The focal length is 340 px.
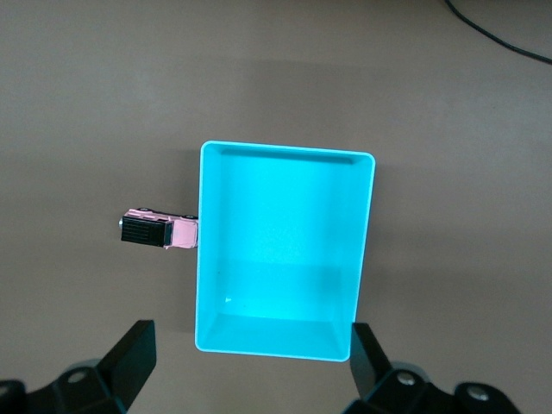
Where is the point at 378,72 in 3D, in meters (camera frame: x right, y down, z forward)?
(0.156, -0.212, 0.517)

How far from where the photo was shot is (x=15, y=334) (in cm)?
60.7

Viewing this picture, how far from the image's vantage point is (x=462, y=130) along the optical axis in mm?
528

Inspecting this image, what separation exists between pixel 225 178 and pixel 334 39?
0.274m

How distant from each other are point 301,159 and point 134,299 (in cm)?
38.2

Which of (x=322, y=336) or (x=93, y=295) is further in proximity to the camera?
(x=93, y=295)

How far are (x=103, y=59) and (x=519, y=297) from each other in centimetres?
79.8

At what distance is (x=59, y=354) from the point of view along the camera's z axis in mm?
612

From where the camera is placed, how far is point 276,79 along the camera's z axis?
522mm

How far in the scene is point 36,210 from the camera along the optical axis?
1.863ft

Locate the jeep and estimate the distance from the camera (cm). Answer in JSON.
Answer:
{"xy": [159, 231], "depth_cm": 50.3}

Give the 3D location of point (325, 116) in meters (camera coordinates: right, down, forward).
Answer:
(0.075, -0.145, 0.530)

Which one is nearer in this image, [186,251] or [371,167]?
[371,167]

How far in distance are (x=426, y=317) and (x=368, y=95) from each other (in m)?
0.392

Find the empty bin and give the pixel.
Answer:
(288, 153)

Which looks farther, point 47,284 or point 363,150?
point 47,284

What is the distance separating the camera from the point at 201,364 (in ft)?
1.987

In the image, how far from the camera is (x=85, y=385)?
4.01 inches

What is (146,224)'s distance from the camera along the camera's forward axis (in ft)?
1.651
